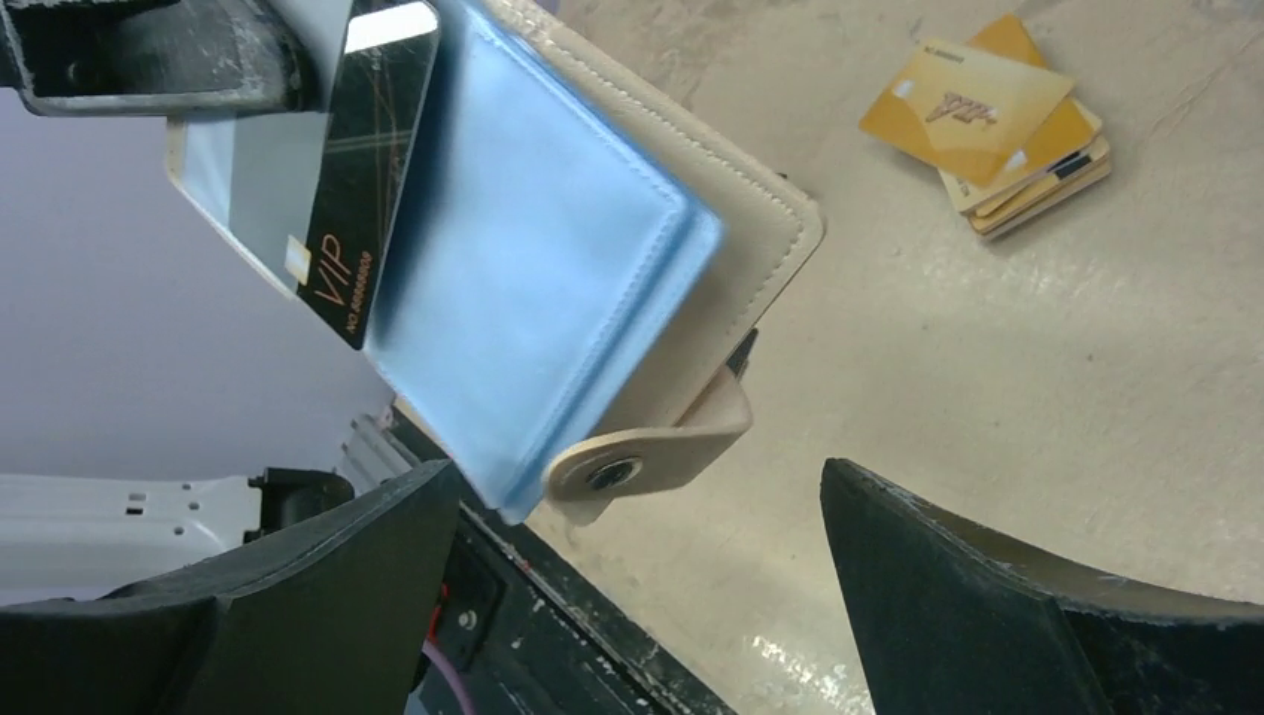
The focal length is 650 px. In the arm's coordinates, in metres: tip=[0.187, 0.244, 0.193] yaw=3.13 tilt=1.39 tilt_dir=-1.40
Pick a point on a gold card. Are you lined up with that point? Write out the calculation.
Gold card: pixel (968, 100)
Where the gripper would land if it went straight down: (635, 480)
Error right in the image ≈ 0.067 m
Error up in the image ≈ 0.199 m
Image right, in the arm's axes = (cos(yaw), sin(yaw)) = (cos(3.13), sin(3.13)) = (-1.000, 0.012)
Image up, in the arm's axes = (-sin(yaw), cos(yaw)) = (-0.012, -1.000)
Move = error right × image right + error up × image up = 0.067 × (-1.000, 0.012) + 0.199 × (-0.012, -1.000) = (-0.069, -0.198) m
Goal = tip + move = (0.187, 0.244) + (-0.069, -0.198) = (0.118, 0.046) m
Length of the move = √((-0.069)² + (-0.198)²) = 0.210 m
Lined up (within 0.02 m)? 0.210 ≥ 0.02, so no
